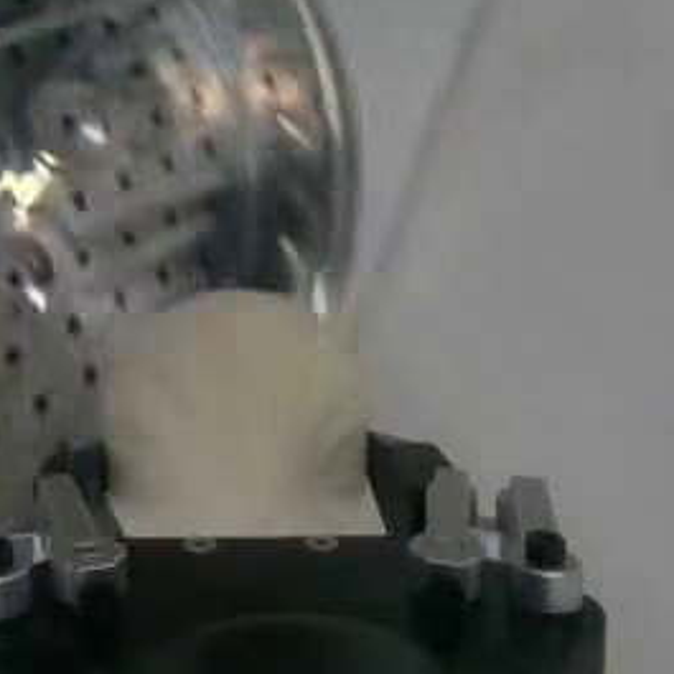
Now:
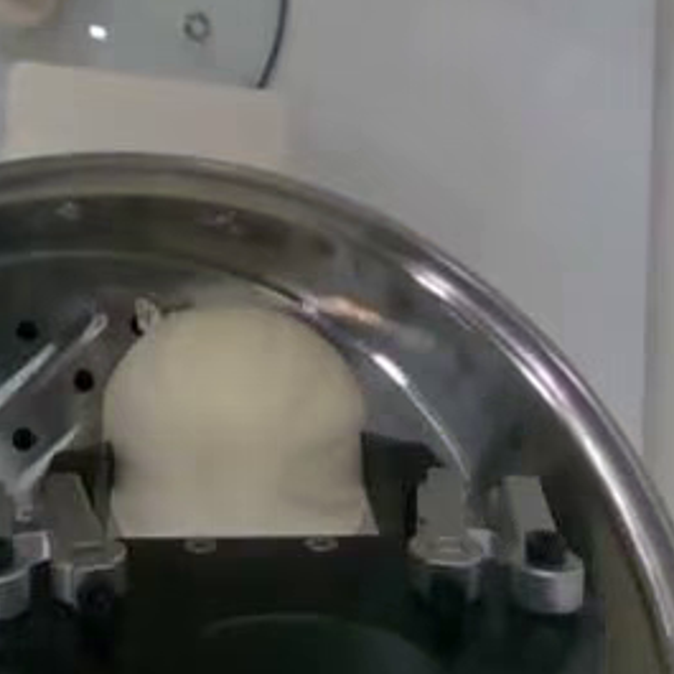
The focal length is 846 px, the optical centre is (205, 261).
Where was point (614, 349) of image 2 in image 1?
[368, 211]
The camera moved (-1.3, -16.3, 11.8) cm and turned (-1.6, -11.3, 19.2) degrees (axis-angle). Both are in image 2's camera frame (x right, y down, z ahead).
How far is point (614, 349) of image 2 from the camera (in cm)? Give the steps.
Same point in image 1: (368, 211)
Lens distortion: small
With the camera's turn undone = (368, 211) rotated by (1.6, 11.3, -19.2) degrees = (516, 101)
Parallax in y = 101 − 349 = -248 px
Pixels from centre = 101 − 261 = -160 px
Depth = (focal length × move down − pixels from centre × move ahead) ÷ parallax = (846 × (-16.3) − (-160) × 11.8) ÷ (-248) = (-13789.8 − (-1888)) ÷ (-248) = -11901.8 ÷ (-248) = 48.0 cm
